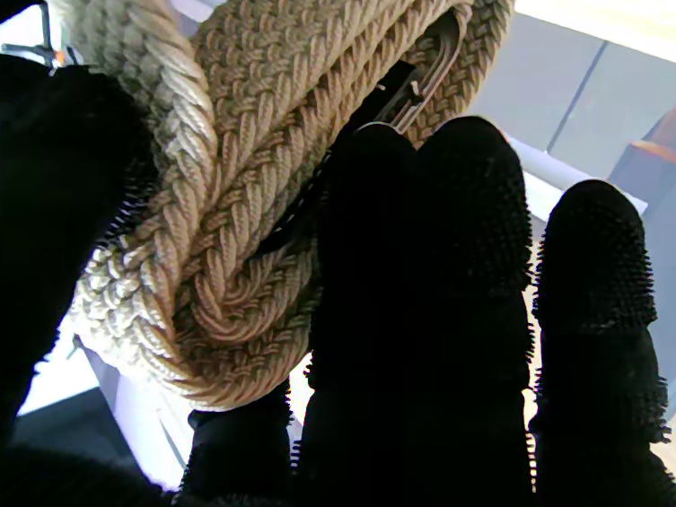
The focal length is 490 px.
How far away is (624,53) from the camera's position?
1.067ft

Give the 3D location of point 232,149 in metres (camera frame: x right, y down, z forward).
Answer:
(-0.019, -0.019, 0.090)

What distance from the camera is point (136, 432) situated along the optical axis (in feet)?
3.281

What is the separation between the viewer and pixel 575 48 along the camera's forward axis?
34.7 cm

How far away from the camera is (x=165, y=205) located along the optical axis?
0.088 meters

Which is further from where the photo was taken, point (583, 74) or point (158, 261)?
point (583, 74)

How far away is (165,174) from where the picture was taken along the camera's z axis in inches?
3.43

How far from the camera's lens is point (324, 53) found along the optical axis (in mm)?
90

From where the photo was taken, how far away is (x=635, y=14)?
319mm

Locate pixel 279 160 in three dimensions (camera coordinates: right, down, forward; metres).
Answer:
(-0.011, -0.018, 0.096)

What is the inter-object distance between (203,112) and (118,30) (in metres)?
0.018

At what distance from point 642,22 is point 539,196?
13.4 centimetres

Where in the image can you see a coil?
[302, 129]

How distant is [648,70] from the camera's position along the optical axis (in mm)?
316

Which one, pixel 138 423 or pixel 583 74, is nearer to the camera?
pixel 583 74

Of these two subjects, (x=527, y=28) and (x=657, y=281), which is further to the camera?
(x=527, y=28)

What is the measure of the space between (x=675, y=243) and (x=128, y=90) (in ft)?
1.128
